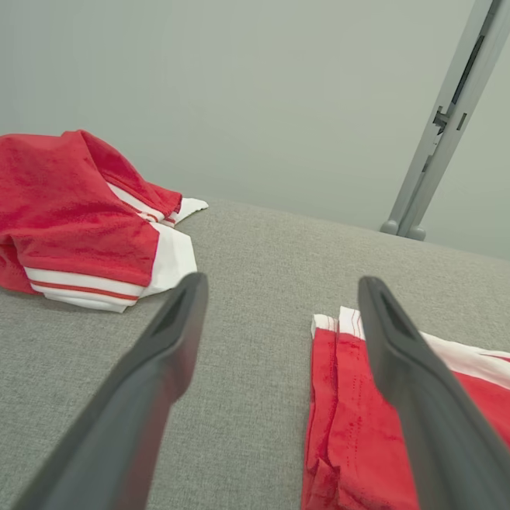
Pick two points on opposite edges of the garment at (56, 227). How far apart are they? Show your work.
Actual size ≈ 12.1 cm
Edges: (41, 292), (79, 130)
Apparent size = sqrt((79 - 41)^2 + (292 - 130)^2) = 166 px
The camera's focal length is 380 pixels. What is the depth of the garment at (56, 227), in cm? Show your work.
Distance from the camera = focal length * actual size / apparent size = 380 * 12.1 / 166 = 27.7 cm
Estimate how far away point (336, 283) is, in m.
0.370
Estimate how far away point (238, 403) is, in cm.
24.2
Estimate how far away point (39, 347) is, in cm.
24.8
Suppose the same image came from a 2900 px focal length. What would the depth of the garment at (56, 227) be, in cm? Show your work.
Distance from the camera = focal length * actual size / apparent size = 2900 * 12.1 / 166 = 211.4 cm
